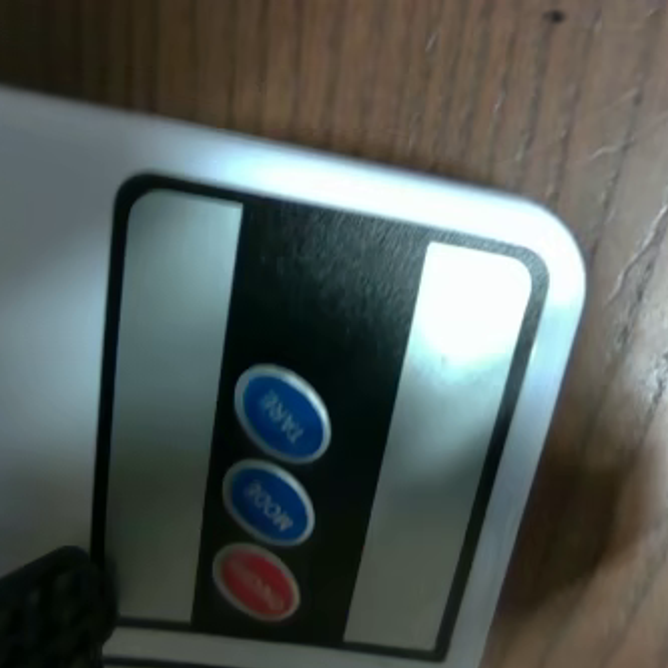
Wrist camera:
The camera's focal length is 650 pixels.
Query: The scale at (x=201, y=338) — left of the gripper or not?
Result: yes
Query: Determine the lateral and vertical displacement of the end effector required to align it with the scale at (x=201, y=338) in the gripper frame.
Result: 0.027 m left and 0.038 m up
